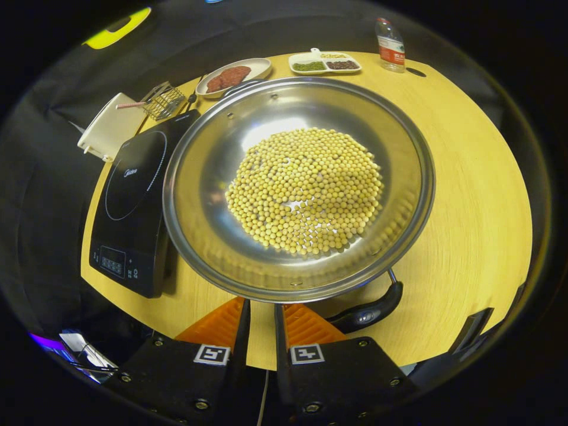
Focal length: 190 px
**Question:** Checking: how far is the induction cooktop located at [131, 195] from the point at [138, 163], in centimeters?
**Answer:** 8.0 cm

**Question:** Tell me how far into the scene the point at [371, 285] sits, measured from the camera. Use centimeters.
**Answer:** 17.8 cm

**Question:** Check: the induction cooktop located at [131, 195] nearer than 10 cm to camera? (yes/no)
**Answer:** No

